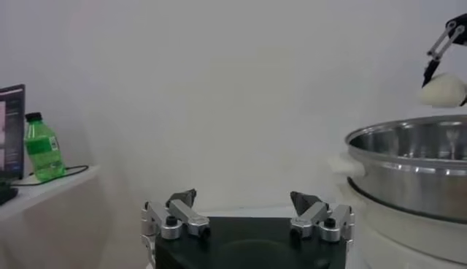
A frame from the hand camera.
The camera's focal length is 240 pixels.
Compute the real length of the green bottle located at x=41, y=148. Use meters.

Roughly 0.170 meters.

